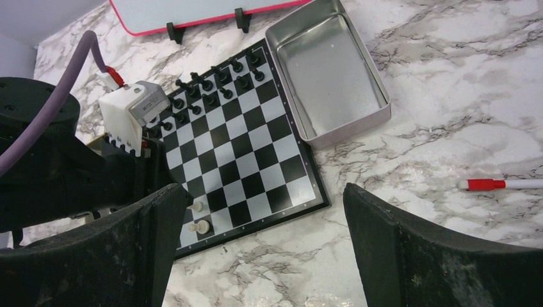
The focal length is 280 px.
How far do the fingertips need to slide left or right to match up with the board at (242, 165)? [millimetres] 40 millimeters left
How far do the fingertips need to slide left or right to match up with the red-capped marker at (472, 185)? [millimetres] 219 millimeters right
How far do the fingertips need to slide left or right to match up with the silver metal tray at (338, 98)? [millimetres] 96 millimeters right
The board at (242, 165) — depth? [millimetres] 408 millimeters
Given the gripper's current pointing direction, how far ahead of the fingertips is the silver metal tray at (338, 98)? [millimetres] 227 millimeters
